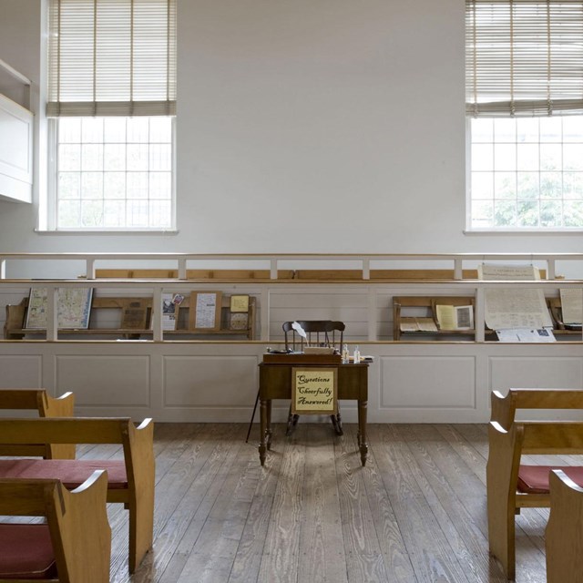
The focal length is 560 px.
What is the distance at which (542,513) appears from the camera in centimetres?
292

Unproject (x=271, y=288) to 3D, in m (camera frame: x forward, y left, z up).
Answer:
(5.18, 0.19, 0.03)

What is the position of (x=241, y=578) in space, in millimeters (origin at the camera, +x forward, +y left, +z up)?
(2232, 198, -1148)

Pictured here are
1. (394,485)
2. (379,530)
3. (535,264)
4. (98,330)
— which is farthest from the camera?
(535,264)

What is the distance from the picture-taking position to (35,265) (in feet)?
25.2

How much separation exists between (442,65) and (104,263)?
5367 mm

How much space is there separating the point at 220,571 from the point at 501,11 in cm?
814

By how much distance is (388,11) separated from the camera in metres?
7.59

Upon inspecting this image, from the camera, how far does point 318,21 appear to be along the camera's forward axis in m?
7.62

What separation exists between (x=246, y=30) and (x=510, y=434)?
22.9 ft

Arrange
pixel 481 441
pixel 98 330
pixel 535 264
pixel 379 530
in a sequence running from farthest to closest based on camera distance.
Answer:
1. pixel 535 264
2. pixel 98 330
3. pixel 481 441
4. pixel 379 530

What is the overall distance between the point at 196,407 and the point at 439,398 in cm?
212

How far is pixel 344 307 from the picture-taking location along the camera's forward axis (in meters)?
5.56

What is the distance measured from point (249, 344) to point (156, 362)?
0.83 metres

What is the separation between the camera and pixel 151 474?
2553mm

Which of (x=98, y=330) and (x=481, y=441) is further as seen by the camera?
(x=98, y=330)

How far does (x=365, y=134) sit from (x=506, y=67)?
2211 mm

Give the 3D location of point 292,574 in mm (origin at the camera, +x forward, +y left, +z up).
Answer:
(2268, -6, -1147)

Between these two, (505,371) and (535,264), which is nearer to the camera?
(505,371)

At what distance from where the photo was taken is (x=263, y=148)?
7.63m

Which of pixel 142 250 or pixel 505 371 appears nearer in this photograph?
pixel 505 371

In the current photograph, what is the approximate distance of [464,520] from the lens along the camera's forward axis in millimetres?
2795

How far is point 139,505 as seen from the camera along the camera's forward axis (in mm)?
2363
